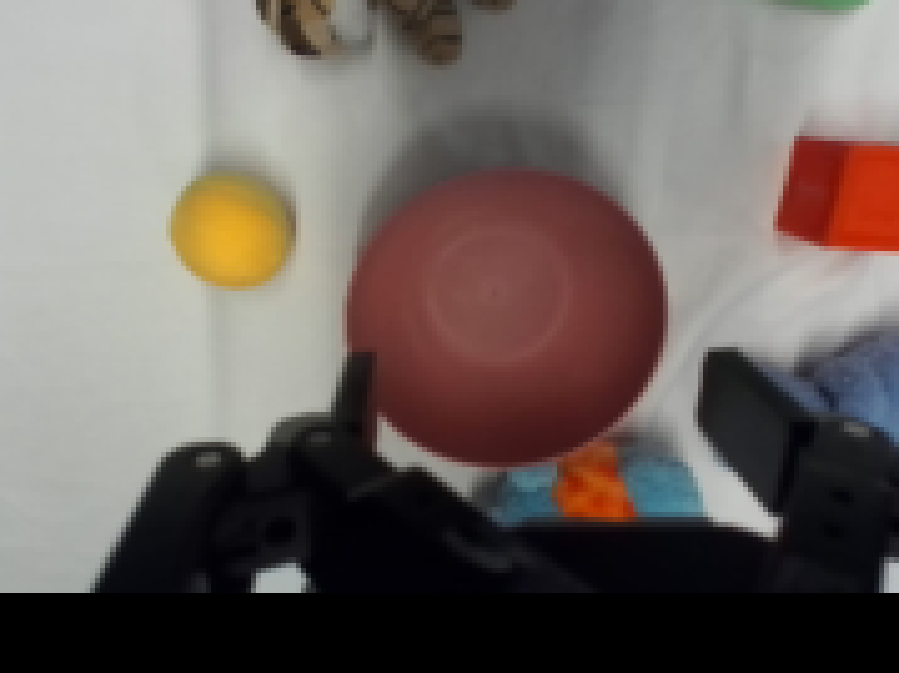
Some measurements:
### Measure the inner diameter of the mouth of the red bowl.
164 millimeters

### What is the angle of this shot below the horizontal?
69 degrees

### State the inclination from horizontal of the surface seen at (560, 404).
56 degrees

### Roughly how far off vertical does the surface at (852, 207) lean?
89 degrees

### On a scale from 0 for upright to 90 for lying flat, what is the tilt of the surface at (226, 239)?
76 degrees

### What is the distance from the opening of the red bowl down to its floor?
48 millimeters

